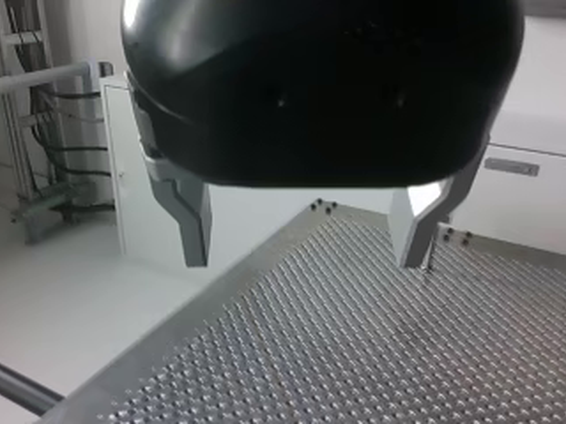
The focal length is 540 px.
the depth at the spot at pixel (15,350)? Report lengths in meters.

1.617 meters.

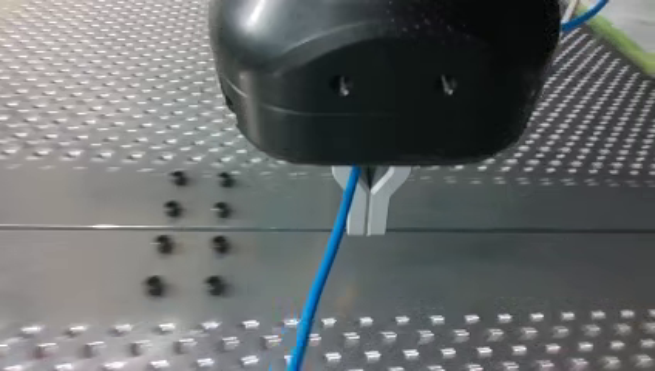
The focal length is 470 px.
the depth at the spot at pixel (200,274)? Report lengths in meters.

0.257 meters.

